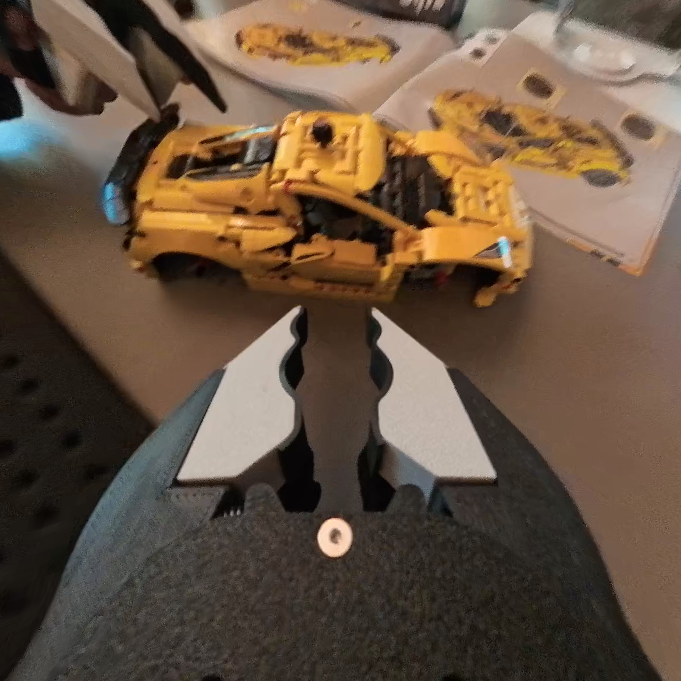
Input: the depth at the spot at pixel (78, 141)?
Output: 26.4 cm
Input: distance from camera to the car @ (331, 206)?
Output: 17.2 cm
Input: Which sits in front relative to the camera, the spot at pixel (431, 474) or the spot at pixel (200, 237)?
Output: The spot at pixel (431, 474)
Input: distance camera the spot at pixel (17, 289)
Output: 18.8 cm
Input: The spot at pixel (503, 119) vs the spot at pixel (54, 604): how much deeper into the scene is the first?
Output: 15.9 cm
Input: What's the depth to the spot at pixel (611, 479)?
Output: 16.1 cm
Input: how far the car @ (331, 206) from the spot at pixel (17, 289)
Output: 21.3 cm
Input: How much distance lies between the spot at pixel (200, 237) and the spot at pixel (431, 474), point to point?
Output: 17.1 cm
